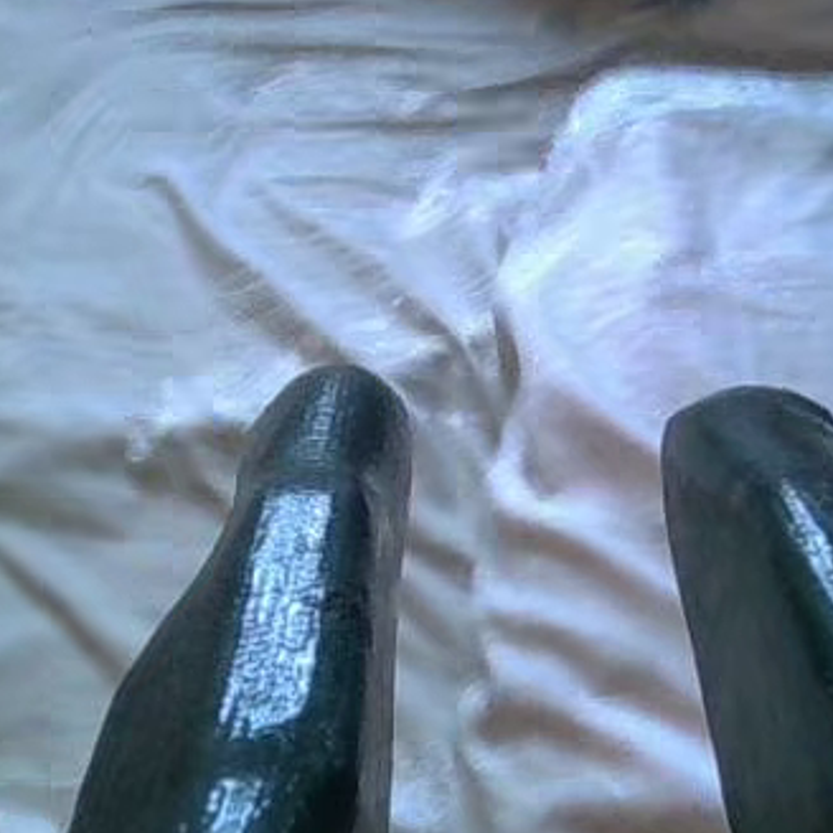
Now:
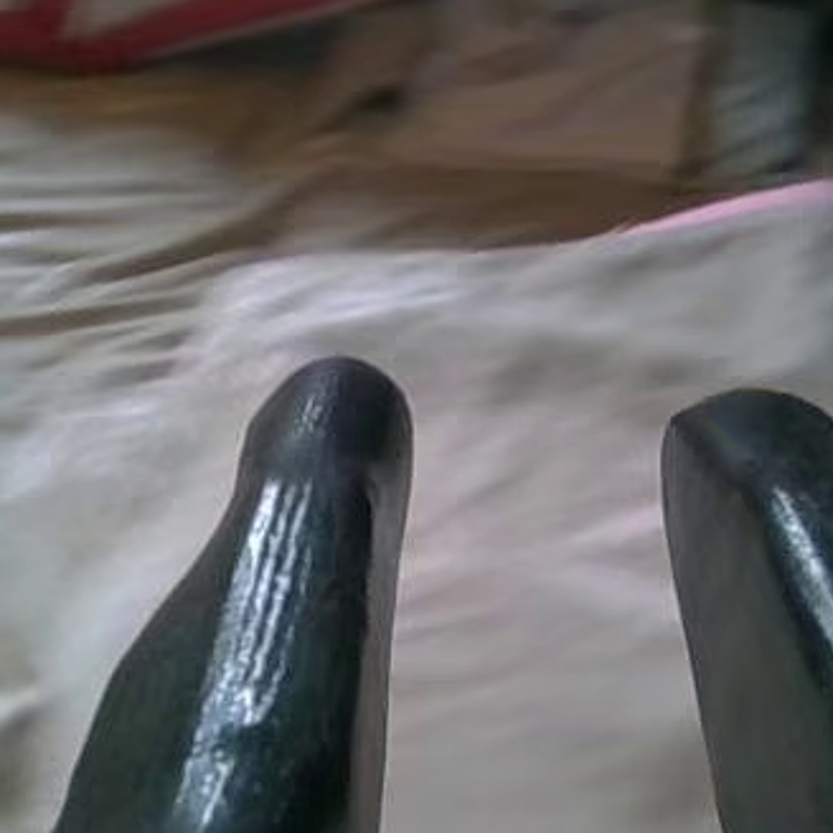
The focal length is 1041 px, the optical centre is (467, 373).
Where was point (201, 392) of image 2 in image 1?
[585, 153]
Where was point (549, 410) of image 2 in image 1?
out of view
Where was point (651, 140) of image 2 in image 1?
out of view
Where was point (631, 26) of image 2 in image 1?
out of view
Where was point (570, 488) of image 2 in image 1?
out of view
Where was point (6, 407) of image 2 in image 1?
[402, 178]
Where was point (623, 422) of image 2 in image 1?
out of view
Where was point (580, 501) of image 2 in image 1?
out of view
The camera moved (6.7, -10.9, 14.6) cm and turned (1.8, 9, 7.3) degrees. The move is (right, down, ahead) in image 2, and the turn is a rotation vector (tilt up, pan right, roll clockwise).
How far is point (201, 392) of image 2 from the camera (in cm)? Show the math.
In image 1: (585, 153)
Lens distortion: small
Corrected for the turn = (585, 153) rotated by (-1.8, -9, -7.3) degrees = (395, 185)
Shift in y = 185 − 392 = -207 px
Pixels from centre = 185 − 373 = -188 px
Depth = (focal length × move down − pixels from centre × move ahead) / shift = (1041 × (-10.9) − (-188) × 14.6) / (-207) = (-11346.9 − (-2744.8)) / (-207) = -8602.1 / (-207) = 41.6 cm
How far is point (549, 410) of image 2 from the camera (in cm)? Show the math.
In image 1: out of view, so can't triangulate
Estimated depth ≈ 36.6 cm
